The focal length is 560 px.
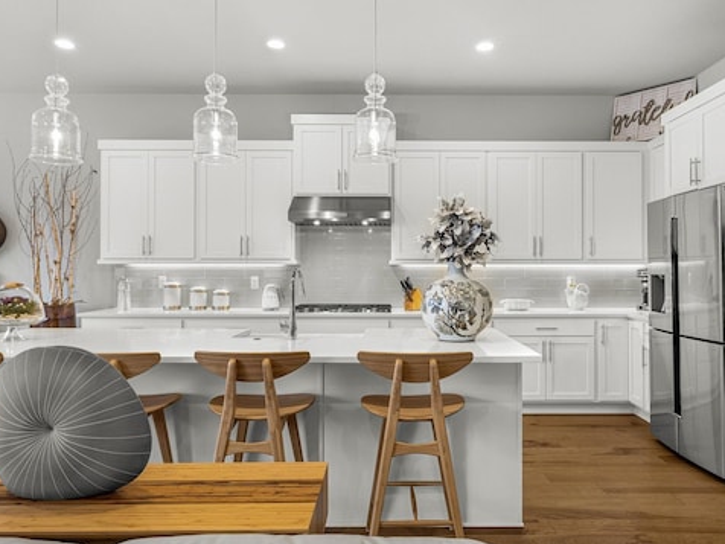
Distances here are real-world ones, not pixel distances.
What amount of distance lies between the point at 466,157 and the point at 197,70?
244 centimetres

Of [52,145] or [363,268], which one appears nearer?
[52,145]

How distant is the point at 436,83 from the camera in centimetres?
499

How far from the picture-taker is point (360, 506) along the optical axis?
2613 millimetres

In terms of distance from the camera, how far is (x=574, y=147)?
4.91 metres

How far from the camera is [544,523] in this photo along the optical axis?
2641mm

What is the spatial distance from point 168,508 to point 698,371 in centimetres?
332

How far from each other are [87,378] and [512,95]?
5.04m

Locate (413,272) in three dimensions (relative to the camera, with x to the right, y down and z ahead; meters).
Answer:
(0.49, 0.00, 5.32)

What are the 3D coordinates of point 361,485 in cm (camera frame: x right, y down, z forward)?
(0, 100, 262)

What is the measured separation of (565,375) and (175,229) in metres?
3.68

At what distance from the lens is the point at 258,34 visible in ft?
13.4

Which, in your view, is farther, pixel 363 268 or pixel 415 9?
pixel 363 268

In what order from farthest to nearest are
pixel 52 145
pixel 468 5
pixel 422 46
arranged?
pixel 422 46, pixel 468 5, pixel 52 145

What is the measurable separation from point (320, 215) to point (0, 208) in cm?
315

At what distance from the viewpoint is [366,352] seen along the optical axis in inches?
88.6

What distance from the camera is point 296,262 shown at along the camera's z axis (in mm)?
5093

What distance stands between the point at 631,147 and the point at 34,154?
453 centimetres

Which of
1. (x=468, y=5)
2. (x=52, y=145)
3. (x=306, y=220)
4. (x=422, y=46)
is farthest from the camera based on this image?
(x=306, y=220)

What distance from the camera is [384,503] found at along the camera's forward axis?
2.61 metres

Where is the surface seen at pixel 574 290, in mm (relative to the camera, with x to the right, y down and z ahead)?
(1951, 168, 5002)

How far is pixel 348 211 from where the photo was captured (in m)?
4.81

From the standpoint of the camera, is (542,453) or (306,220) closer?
(542,453)
